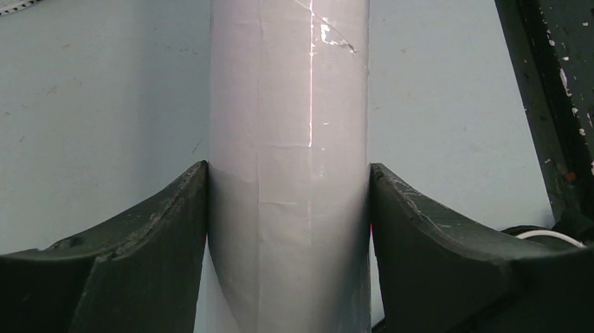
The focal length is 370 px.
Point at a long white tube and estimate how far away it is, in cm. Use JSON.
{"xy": [289, 228], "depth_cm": 11.4}
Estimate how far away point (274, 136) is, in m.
0.12
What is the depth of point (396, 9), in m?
0.35
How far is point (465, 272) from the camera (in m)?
0.06
